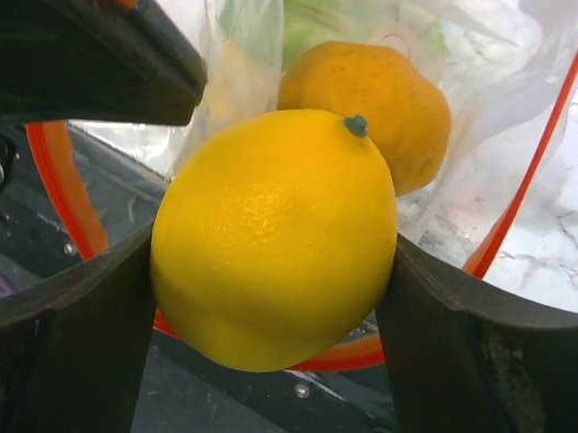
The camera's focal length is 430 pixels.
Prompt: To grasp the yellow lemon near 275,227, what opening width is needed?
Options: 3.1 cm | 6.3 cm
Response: 6.3 cm

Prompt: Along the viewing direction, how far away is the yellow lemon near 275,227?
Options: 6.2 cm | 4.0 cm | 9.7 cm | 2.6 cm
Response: 9.7 cm

